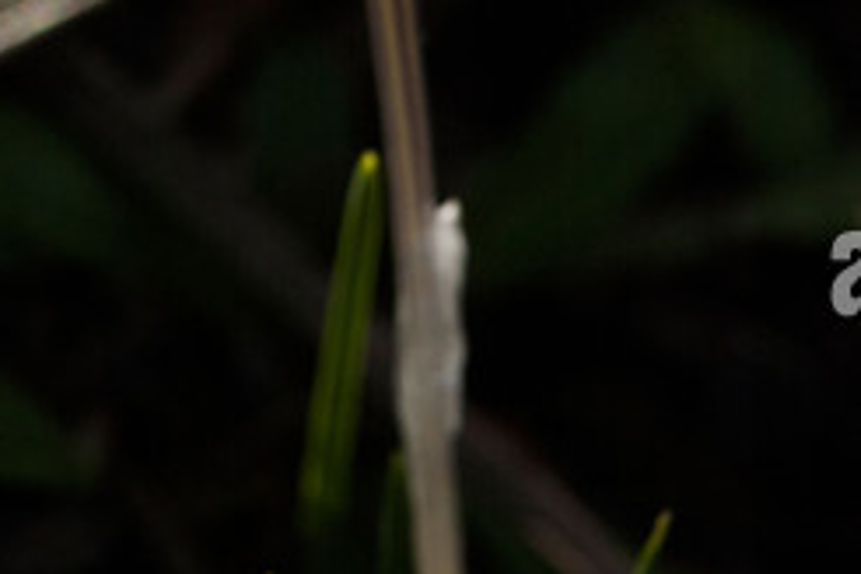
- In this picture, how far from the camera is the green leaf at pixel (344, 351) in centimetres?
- 26.0 cm.
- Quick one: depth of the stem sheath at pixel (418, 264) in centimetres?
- 24.0 cm.
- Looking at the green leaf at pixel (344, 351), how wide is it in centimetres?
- 0.4 cm.
